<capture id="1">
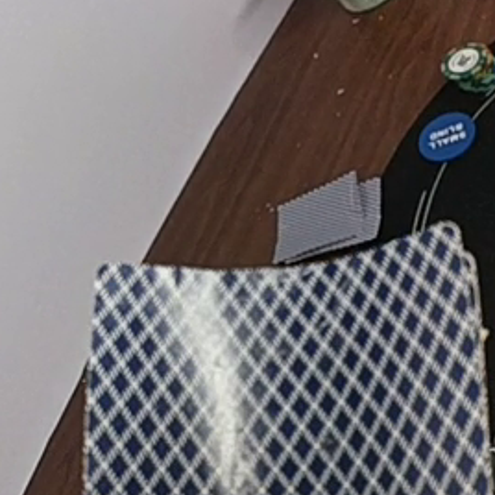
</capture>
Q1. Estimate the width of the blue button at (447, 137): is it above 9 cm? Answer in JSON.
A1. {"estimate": false}

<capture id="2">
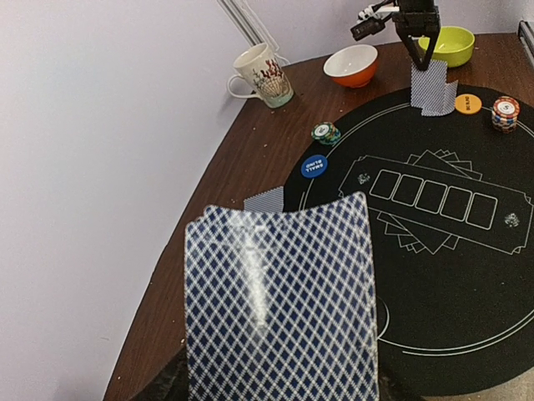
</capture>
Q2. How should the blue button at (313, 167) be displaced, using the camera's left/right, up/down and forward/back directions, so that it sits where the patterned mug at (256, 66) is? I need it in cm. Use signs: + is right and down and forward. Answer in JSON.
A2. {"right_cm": -10.5, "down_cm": -23.4, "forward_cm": 8.4}

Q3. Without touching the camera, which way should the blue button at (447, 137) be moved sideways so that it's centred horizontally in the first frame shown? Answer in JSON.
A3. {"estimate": "left"}

